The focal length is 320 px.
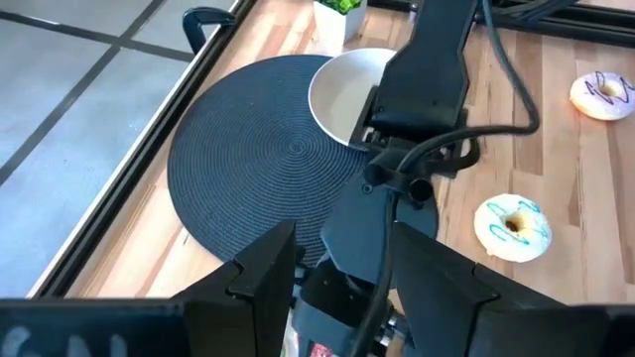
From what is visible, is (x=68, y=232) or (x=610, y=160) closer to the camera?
(x=610, y=160)

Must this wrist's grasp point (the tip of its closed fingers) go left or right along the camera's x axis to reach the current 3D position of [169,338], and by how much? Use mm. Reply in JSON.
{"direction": "left", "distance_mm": 27}

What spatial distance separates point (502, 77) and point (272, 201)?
1.431 feet

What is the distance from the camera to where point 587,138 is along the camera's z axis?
476 mm

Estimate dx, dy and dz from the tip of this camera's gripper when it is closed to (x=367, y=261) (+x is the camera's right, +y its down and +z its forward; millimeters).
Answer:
(17, 27, 74)

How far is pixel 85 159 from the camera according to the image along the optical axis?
1.50 metres

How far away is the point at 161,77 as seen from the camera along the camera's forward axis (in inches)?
68.64

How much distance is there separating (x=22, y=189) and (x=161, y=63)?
0.91 meters

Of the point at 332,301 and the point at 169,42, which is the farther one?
the point at 169,42

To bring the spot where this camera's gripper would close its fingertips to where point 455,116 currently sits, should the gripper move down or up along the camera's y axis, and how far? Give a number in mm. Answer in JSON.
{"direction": "up", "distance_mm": 64}

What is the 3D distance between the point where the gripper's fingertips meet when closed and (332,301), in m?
0.12

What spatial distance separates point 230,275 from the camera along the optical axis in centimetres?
6.6

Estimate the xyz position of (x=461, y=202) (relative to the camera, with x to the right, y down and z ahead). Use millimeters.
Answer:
(190, 28, 430)

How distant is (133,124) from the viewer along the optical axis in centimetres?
159.2

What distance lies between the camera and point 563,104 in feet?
1.67

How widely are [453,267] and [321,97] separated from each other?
1.496 ft

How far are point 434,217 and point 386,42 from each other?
0.50 m

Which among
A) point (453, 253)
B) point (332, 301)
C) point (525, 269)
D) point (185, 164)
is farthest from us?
point (185, 164)

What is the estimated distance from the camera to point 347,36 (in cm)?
57.3

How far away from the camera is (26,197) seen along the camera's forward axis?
1.41m

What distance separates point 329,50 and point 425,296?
564 mm

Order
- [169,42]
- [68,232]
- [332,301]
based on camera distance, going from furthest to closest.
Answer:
[169,42] > [68,232] > [332,301]

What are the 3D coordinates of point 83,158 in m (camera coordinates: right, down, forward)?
(-1.117, -0.111, 1.504)

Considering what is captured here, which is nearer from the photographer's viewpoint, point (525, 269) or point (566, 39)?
point (525, 269)

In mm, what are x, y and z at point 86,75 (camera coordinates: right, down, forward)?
(-1301, -591, 1773)

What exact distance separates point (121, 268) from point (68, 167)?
1436 millimetres

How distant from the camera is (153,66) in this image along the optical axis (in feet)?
5.88
